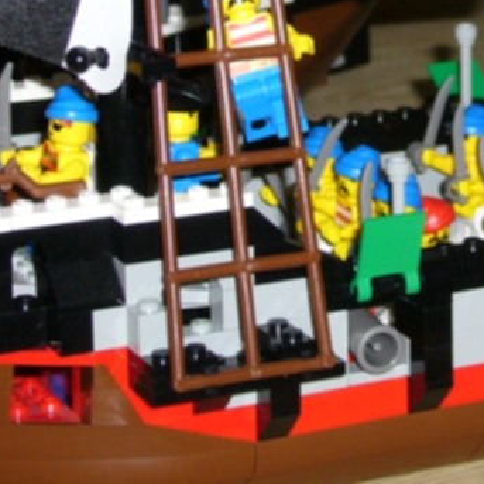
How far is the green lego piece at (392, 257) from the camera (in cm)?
65.5
